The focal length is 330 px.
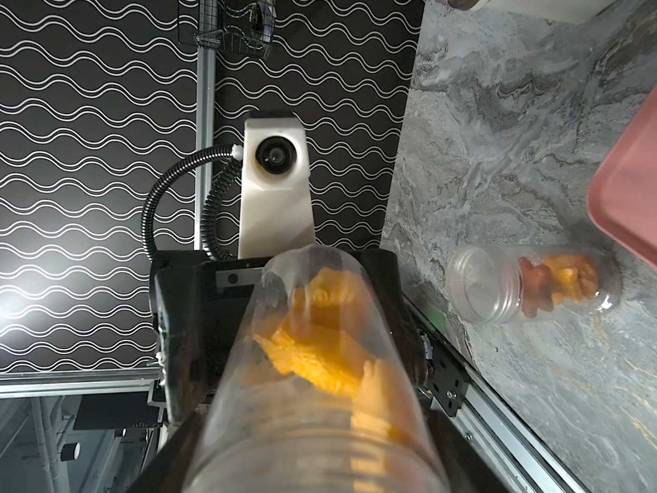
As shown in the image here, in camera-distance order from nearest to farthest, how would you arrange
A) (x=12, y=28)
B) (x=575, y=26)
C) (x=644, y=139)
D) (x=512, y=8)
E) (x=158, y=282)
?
1. (x=158, y=282)
2. (x=644, y=139)
3. (x=512, y=8)
4. (x=575, y=26)
5. (x=12, y=28)

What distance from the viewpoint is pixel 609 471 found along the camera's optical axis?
0.295 m

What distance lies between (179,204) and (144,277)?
16.6 cm

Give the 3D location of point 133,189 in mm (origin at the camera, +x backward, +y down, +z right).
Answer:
(-621, -102, -378)

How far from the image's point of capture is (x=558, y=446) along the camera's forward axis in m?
0.338

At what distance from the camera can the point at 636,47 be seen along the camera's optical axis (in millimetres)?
289

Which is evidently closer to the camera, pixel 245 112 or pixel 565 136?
pixel 565 136

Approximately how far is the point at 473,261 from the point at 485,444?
0.885 ft

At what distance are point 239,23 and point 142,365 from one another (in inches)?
27.50

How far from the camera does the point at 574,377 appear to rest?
0.326 meters

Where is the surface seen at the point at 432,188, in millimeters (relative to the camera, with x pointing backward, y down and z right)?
(-564, -92, 175)

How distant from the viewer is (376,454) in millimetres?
69

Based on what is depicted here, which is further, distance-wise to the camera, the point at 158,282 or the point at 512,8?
the point at 512,8

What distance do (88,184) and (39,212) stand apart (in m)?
0.101

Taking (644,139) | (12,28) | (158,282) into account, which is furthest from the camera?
(12,28)

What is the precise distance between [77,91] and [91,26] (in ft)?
0.337

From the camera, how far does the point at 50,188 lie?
58.2cm

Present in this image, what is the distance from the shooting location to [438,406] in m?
0.518

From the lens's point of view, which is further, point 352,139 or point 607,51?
point 352,139

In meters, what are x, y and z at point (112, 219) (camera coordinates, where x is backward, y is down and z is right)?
(-0.627, -0.049, -0.422)

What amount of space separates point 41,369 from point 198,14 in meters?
0.738

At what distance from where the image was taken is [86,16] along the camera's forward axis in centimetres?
52.8

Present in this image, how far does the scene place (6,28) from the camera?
50.4 cm
